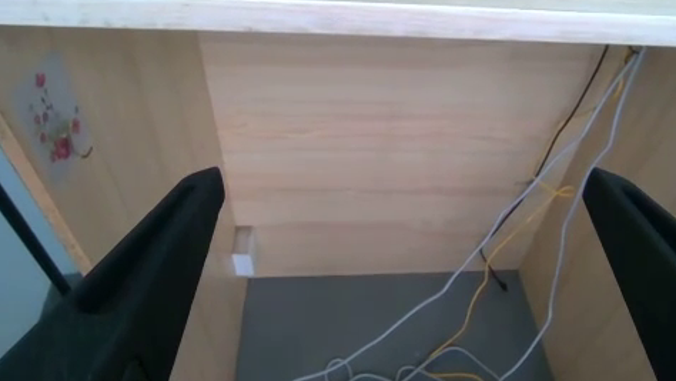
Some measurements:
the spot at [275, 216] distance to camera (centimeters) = 106.7
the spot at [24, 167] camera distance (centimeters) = 34.2
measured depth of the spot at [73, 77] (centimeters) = 39.2
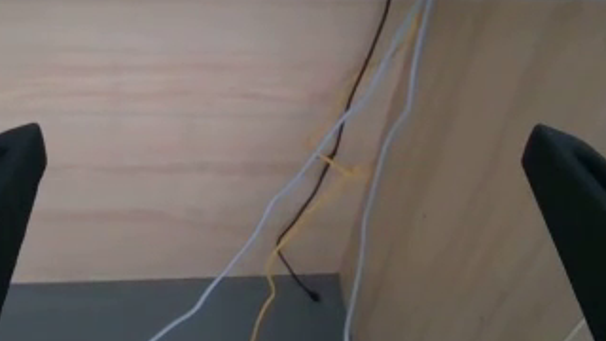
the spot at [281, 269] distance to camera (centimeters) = 122.4
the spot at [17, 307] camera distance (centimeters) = 114.4
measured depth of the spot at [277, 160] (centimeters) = 101.4
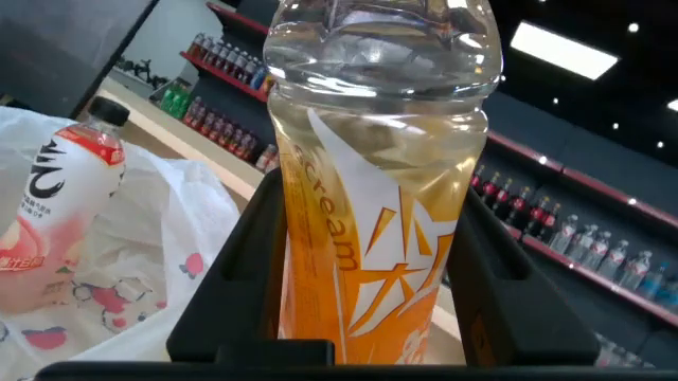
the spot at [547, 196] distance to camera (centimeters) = 172.8
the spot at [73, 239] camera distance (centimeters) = 32.4
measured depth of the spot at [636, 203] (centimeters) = 149.0
